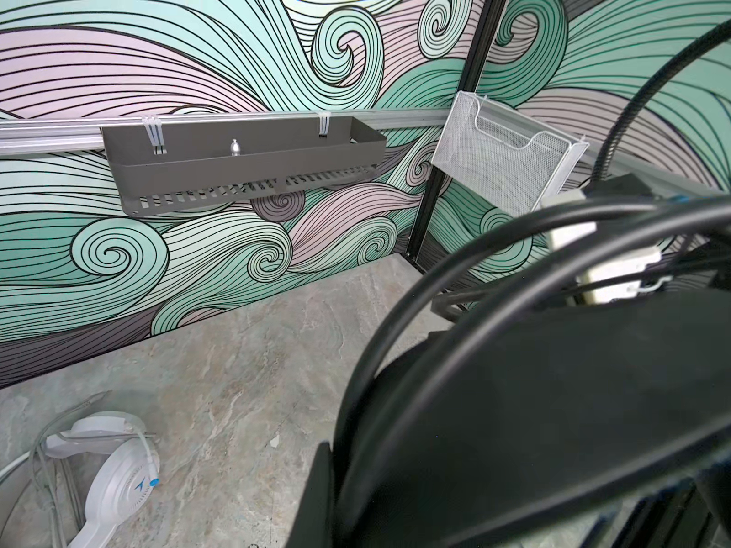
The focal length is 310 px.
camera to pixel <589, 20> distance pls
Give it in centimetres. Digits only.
58.0
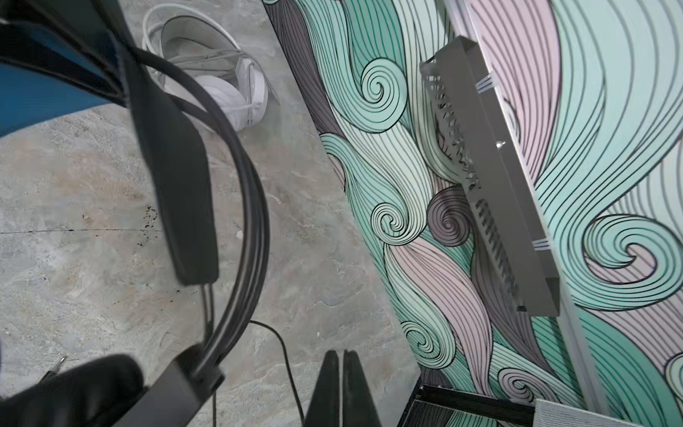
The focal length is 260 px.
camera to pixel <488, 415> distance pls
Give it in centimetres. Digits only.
65.0
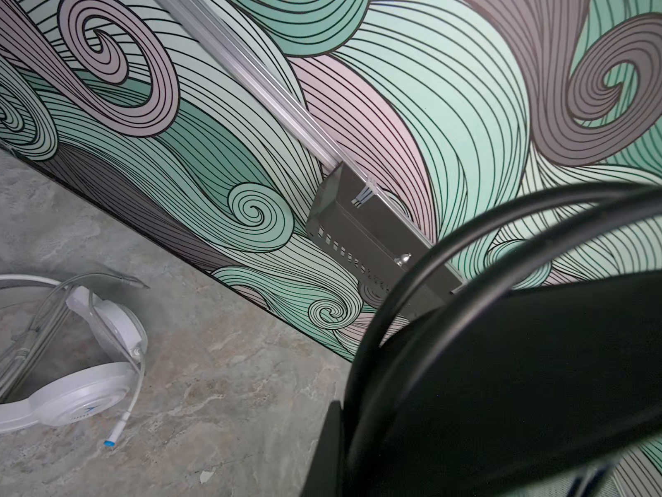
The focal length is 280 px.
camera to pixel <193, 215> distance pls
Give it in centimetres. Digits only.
57.4
